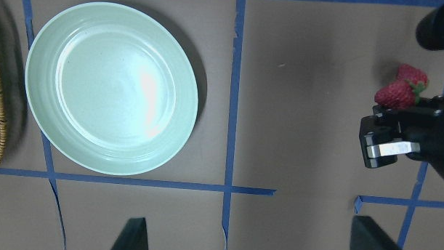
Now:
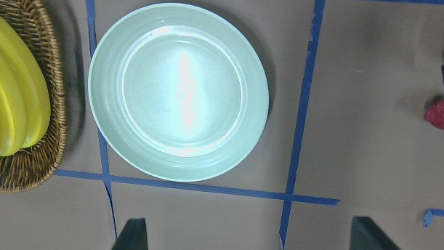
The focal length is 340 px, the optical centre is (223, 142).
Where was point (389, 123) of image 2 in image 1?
[314, 114]
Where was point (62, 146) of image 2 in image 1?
[1, 142]
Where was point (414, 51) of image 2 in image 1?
[330, 46]
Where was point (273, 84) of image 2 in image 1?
[204, 79]
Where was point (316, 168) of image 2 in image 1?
[251, 160]
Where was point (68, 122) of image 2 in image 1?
[9, 119]
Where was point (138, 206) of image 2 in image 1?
[84, 203]
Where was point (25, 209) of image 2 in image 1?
out of view
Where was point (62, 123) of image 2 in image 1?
[0, 119]
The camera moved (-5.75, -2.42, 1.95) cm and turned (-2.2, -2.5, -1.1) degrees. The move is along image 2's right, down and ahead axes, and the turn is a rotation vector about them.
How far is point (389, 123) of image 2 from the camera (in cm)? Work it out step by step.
In image 1: (314, 114)
Lens distortion: small
Without the rotation = (314, 114) rotated by (2.2, 2.5, 1.1) degrees = (331, 102)
Disparity in x = 331 - 389 = -58 px
Pixels from centre = 331 - 223 = 108 px
Depth = (focal length × move right - pixels from centre × move ahead) / disparity = (340 × (-5.75) - 108 × 1.95) / (-58) = (-1955 - 210.6) / (-58) = -2165.6 / (-58) = 37.3 cm
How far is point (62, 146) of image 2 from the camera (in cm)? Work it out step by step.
In image 1: (1, 142)
Lens distortion: small
Without the rotation = (1, 142) rotated by (2.2, 2.5, 1.1) degrees = (22, 125)
Disparity in x = 22 - 62 = -40 px
Pixels from centre = 22 - 223 = -201 px
Depth = (focal length × move right - pixels from centre × move ahead) / disparity = (340 × (-5.75) - (-201) × 1.95) / (-40) = (-1955 - (-391.95)) / (-40) = -1563.05 / (-40) = 39.1 cm
